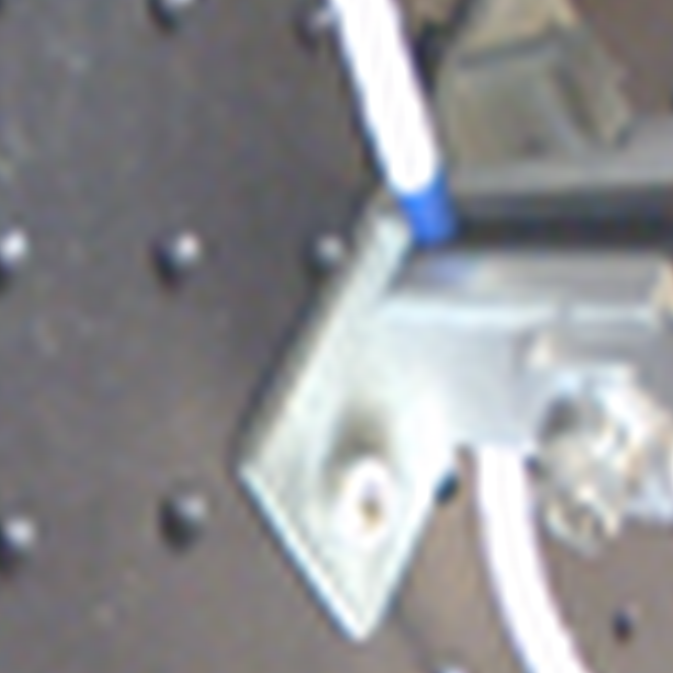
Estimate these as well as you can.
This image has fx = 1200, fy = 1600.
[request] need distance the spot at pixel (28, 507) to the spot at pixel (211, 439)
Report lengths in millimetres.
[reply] Around 27 mm
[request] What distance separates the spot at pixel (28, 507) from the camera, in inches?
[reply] Around 5.2 in
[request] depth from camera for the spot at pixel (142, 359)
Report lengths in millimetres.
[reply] Around 143 mm
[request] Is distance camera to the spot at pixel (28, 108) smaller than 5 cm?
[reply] No
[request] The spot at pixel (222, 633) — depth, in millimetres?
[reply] Around 151 mm
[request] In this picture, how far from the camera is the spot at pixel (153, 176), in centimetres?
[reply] Around 14.4 cm
